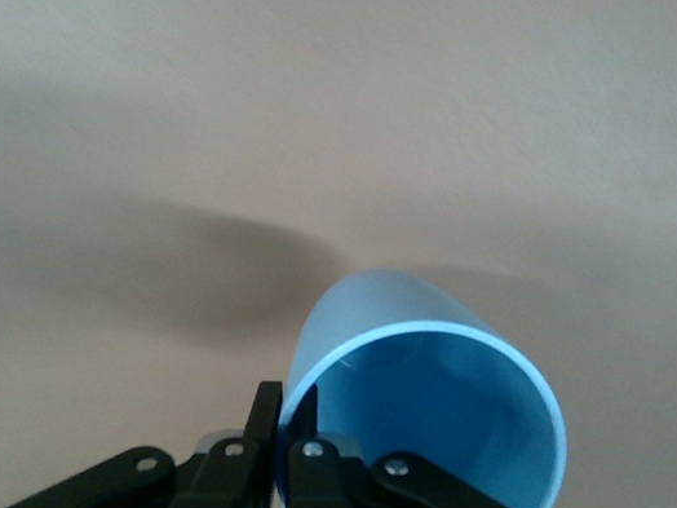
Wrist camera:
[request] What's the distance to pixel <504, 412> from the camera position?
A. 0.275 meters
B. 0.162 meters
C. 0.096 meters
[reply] B.
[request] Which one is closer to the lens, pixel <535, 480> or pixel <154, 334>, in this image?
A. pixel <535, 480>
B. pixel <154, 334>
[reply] A.
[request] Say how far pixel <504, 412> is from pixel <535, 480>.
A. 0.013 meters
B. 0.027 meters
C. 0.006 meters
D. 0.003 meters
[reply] B.
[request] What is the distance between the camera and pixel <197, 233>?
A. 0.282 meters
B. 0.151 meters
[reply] A.
